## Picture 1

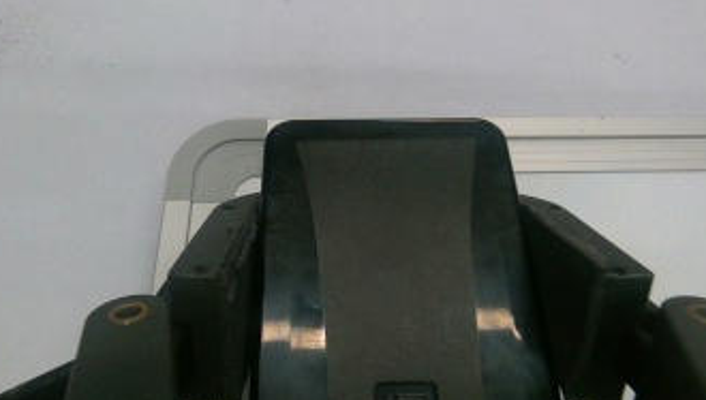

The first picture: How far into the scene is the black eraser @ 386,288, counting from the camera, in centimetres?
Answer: 7.6 cm.
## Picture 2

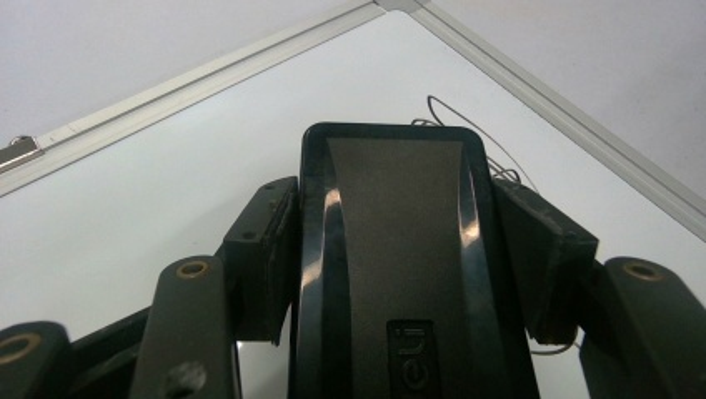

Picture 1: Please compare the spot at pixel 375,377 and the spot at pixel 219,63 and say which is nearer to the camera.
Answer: The spot at pixel 375,377.
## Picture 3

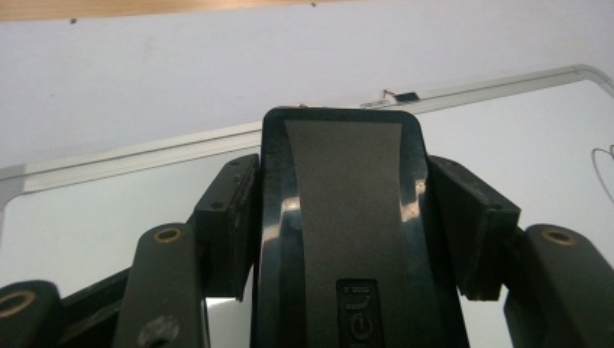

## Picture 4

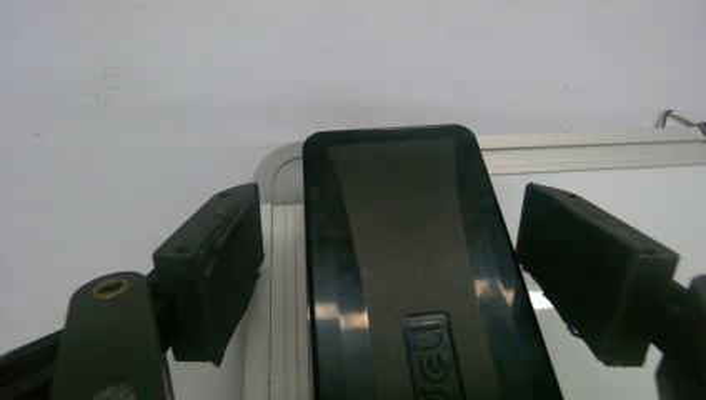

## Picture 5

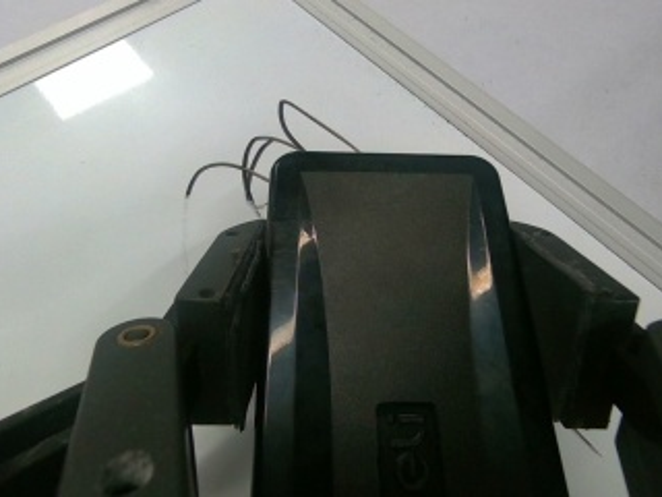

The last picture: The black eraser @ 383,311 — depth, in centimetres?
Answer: 7.6 cm.
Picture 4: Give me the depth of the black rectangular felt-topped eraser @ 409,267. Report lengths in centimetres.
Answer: 8.2 cm.
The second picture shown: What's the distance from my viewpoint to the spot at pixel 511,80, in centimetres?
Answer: 17.9 cm.
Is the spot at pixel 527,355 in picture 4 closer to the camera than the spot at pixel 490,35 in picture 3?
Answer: Yes.
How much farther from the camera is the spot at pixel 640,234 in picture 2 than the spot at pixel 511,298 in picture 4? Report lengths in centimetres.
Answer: 6.5 cm.
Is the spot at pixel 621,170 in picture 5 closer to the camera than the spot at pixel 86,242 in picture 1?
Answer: No.
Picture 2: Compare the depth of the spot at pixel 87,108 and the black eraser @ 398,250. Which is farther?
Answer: The spot at pixel 87,108.
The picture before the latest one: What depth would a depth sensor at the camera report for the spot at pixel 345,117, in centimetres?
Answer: 15.5 cm.
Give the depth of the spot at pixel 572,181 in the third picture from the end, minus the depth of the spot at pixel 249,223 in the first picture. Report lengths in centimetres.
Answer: 12.5 cm.
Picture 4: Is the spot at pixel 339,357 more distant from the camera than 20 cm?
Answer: No.
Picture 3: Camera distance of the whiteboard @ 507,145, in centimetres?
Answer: 22.1 cm.
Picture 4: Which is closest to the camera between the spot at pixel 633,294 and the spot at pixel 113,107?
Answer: The spot at pixel 633,294.
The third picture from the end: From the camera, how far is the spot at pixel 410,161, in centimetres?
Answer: 8.4 cm.
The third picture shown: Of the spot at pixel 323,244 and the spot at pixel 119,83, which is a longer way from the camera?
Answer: The spot at pixel 119,83.
